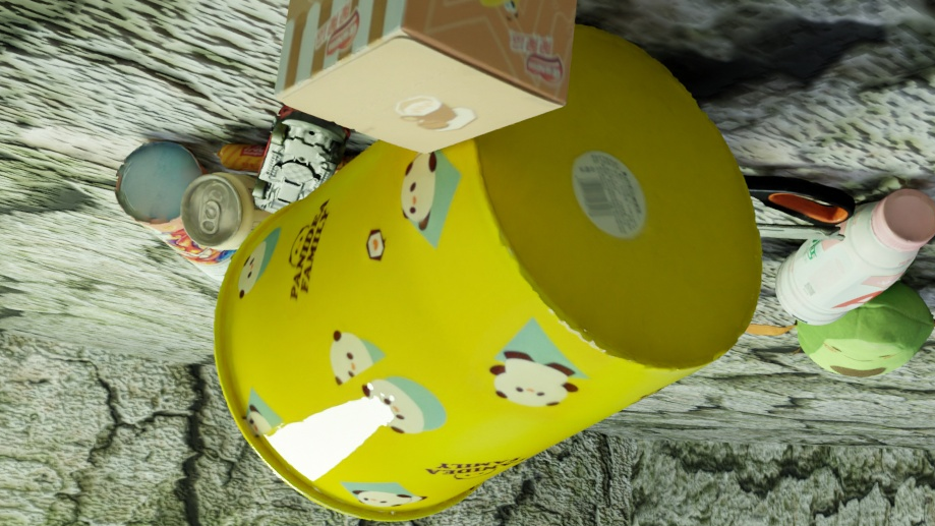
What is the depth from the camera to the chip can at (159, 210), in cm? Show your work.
Edges: (121, 164), (232, 253)
True size across the line of sight ~ 12.5 cm
Apparent size = sqrt((232 - 121)**2 + (253 - 164)**2) = 142 px
Focal length ~ 930 px
Depth = focal length * true size / apparent size = 930 * 12.5 / 142 = 81.9 cm
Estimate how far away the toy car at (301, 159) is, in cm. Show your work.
Edges: (305, 113), (272, 212)
True size across the line of sight ~ 7.3 cm
Apparent size = sqrt((305 - 272)**2 + (212 - 113)**2) = 104 px
Depth = focal length * true size / apparent size = 930 * 7.3 / 104 = 65.3 cm
